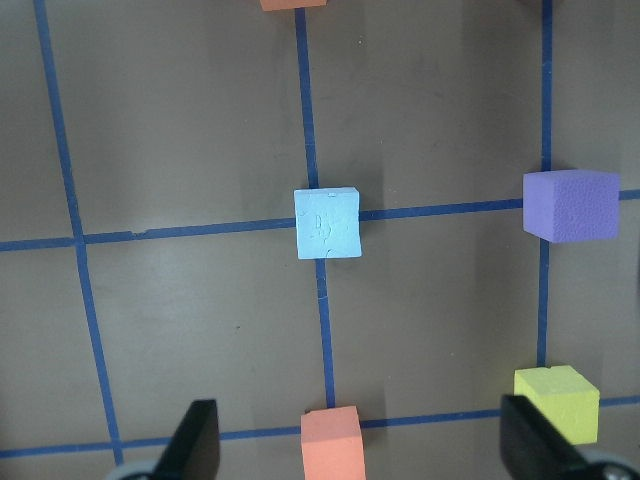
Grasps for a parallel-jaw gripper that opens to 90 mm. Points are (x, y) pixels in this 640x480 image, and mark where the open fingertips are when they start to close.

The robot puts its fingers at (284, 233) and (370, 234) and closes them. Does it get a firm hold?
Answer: Yes

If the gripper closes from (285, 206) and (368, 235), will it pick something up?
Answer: Yes

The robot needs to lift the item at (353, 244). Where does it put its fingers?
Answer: [[286, 222], [366, 218]]

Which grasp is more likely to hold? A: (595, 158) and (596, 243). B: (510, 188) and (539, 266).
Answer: A

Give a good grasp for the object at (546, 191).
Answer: [[559, 246], [570, 161]]

